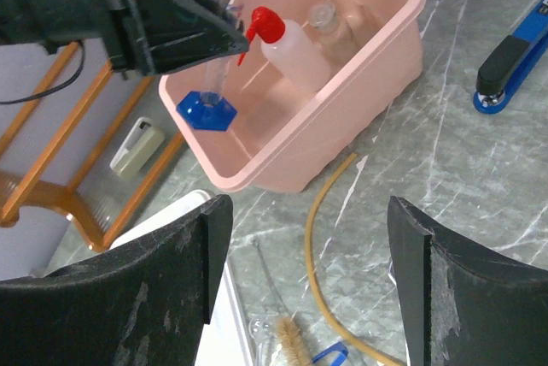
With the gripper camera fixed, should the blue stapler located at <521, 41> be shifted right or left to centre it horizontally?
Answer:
Left.
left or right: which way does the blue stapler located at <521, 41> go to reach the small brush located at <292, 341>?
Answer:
Left.
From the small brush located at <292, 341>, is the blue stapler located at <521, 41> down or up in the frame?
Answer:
Up.
